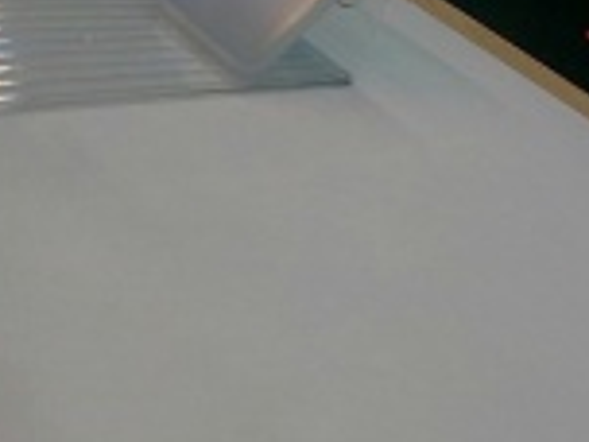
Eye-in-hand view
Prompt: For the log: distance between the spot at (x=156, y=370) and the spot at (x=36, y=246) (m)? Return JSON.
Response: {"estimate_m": 0.06}

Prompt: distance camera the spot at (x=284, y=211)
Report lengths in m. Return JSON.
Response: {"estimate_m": 0.31}

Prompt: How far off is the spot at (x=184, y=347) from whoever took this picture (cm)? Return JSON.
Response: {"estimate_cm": 24}

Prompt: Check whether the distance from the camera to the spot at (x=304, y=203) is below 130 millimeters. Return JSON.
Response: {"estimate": false}

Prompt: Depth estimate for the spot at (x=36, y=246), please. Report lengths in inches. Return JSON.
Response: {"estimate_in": 10}

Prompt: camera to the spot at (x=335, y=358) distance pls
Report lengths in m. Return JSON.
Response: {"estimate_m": 0.25}

